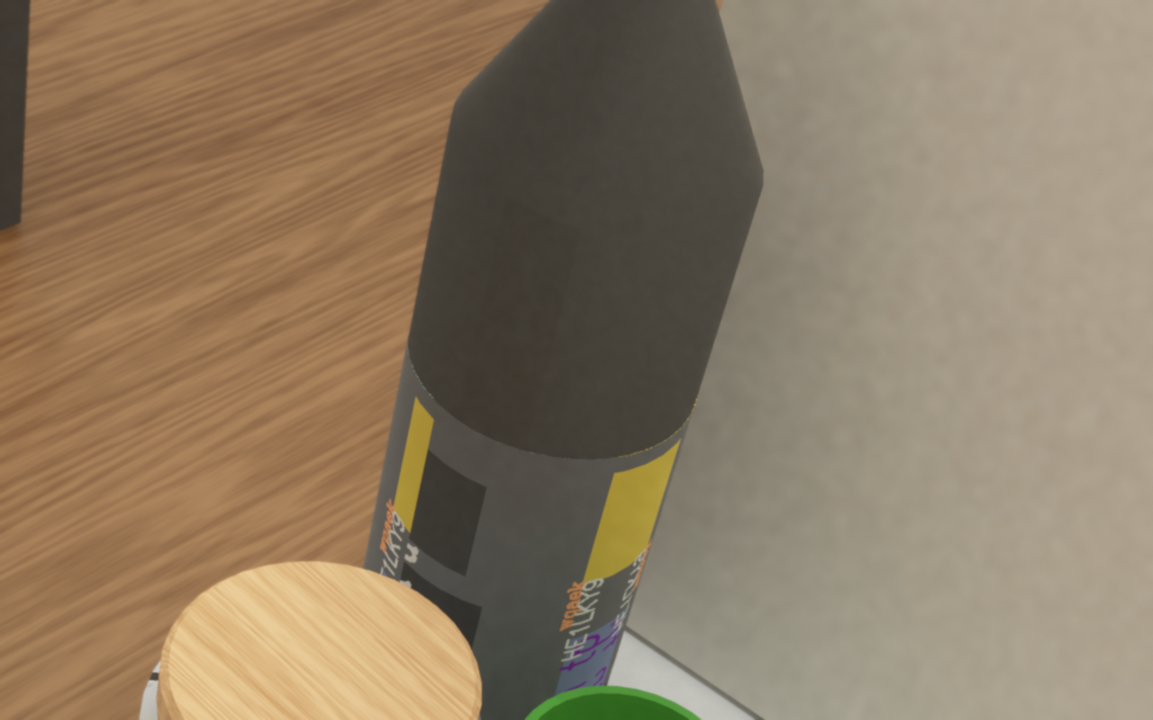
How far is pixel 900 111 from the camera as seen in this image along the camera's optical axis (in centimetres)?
58.2

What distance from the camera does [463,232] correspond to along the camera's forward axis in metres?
0.545

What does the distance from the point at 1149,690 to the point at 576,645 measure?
0.573 ft

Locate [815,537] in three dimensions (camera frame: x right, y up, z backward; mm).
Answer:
(79, -59, -668)

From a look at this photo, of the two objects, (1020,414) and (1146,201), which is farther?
(1020,414)

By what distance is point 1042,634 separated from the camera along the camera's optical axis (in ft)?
2.064

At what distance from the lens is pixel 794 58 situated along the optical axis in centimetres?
59.5

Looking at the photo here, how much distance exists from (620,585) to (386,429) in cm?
134.8

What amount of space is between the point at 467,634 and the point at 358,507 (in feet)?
4.130

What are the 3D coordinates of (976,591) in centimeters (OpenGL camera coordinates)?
(12.6, -7.3, -63.7)

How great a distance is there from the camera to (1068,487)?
0.601 m

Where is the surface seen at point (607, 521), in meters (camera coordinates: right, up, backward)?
(0.009, -0.047, -0.592)

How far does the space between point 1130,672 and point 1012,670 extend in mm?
41

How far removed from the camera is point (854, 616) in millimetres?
672

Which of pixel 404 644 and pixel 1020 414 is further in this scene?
pixel 1020 414

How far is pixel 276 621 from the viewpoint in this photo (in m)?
0.523

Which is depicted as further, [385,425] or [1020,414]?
[385,425]

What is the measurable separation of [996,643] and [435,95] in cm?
188.2

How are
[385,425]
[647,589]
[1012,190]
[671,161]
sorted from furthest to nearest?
[385,425] → [647,589] → [1012,190] → [671,161]

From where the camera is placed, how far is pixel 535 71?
0.525m

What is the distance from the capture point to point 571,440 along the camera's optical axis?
566 millimetres

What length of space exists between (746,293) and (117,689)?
1.120 m

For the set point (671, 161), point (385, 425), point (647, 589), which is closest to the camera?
point (671, 161)
